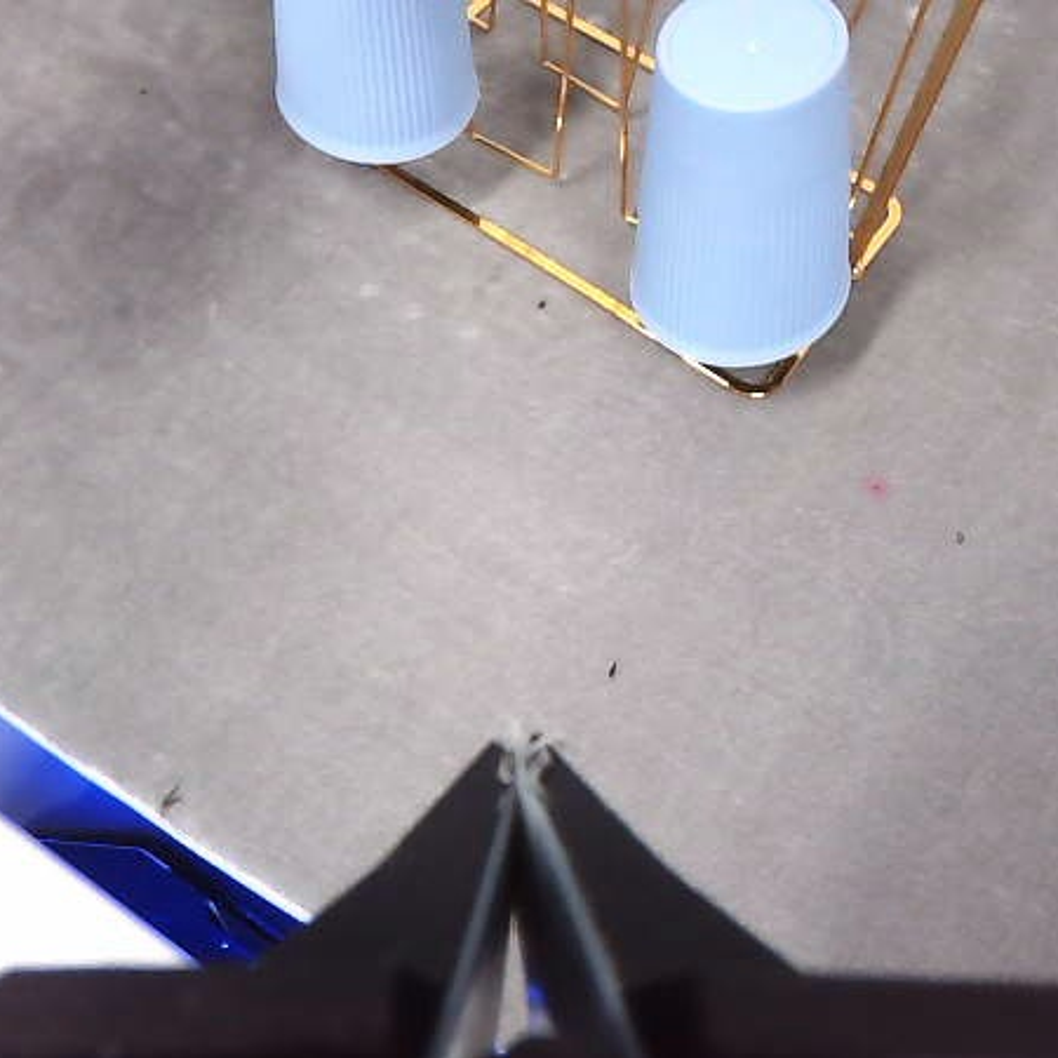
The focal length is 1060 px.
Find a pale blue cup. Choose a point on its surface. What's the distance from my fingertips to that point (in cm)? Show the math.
Where the fingertips would meet: at (527, 765), depth ~ 13.4 cm
Pale blue cup: at (741, 240), depth ~ 34.4 cm
Ahead = object depth - fingertip depth = 34.4 - 13.4 = 21.0 cm
Right of the fingertips ~ 6.9 cm
Down from the fingertips ~ -12.9 cm
Straight-line distance = sqrt(ahead**2 + right**2 + down**2) = sqrt(21.0**2 + 6.9**2 + (-12.9)**2) = 25.6 cm
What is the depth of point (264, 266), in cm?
45.4
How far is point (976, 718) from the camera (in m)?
0.39
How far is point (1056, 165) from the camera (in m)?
0.49
